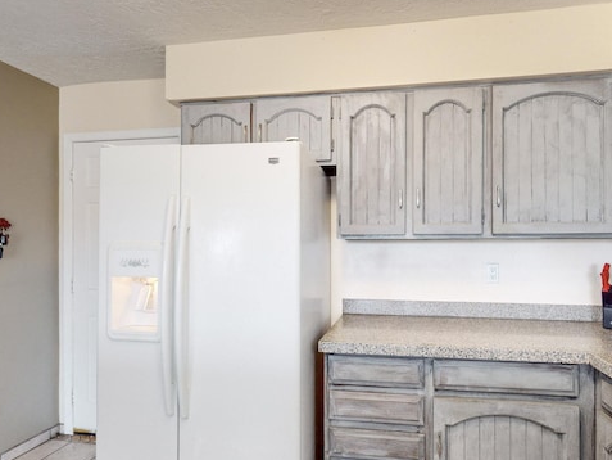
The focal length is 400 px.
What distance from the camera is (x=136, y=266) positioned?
68.9 inches

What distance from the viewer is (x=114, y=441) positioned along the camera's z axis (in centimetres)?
175

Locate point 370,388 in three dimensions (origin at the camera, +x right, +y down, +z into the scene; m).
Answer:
(0.28, 0.67, 1.65)

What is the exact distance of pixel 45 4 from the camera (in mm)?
2064

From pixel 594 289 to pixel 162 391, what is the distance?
217cm

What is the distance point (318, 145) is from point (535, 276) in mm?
1368

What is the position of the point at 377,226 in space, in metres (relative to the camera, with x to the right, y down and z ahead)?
(0.37, -0.02, 2.03)

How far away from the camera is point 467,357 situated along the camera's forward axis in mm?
1522

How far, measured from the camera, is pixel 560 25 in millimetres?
1818

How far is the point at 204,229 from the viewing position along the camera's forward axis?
170 centimetres

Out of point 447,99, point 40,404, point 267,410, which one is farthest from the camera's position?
point 40,404

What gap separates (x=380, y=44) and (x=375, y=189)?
74 cm

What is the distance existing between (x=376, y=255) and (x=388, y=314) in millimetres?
347

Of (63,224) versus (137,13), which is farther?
(63,224)

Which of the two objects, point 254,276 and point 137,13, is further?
point 137,13

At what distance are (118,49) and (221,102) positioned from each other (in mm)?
721

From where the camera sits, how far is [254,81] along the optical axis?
222 centimetres

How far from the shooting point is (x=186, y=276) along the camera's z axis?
169 centimetres

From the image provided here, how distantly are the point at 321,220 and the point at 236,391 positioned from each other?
0.91 meters

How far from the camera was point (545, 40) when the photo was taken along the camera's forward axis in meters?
1.83

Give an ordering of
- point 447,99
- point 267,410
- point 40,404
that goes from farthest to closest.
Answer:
point 40,404 → point 447,99 → point 267,410

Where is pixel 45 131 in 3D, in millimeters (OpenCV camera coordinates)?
(-1778, -670, 2990)

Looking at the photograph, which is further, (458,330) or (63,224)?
(63,224)
